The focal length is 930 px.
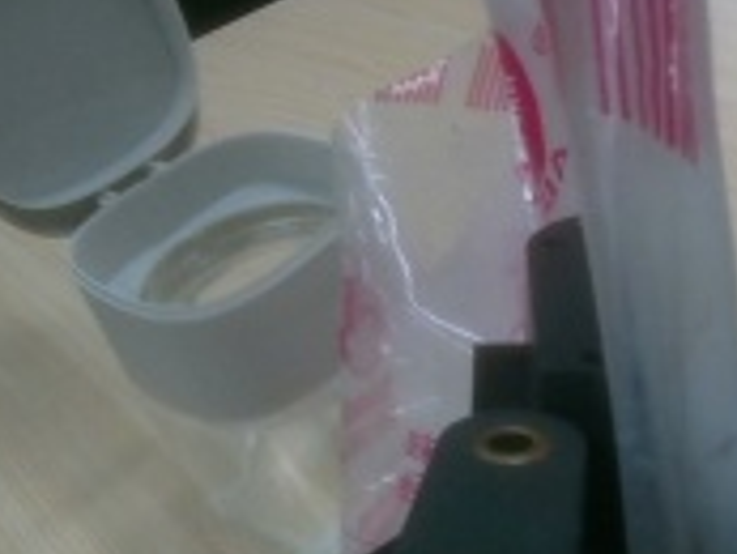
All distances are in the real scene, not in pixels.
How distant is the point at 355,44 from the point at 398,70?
57 millimetres

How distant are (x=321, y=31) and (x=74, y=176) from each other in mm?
367

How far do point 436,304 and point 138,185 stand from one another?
0.461ft

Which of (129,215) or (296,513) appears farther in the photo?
(296,513)

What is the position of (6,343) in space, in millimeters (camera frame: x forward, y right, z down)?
(427, -152, 27)

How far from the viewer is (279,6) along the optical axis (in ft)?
2.210

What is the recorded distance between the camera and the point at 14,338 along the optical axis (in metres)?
0.427

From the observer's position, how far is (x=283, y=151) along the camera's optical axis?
0.277 metres

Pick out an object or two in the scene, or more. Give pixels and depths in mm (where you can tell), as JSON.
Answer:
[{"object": "bag", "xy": [615, 36], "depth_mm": 65}, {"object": "jar", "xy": [210, 291]}]

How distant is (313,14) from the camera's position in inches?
25.43

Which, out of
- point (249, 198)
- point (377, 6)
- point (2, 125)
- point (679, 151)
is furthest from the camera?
point (377, 6)

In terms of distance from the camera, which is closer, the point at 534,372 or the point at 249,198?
the point at 534,372

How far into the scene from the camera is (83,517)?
1.081 feet

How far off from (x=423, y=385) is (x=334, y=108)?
0.380m

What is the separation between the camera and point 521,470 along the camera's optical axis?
6.9 cm

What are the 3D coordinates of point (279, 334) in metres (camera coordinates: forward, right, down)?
(0.231, -0.020, 0.014)

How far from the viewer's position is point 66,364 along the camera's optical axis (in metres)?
0.403

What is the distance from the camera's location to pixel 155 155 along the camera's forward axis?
0.930 ft
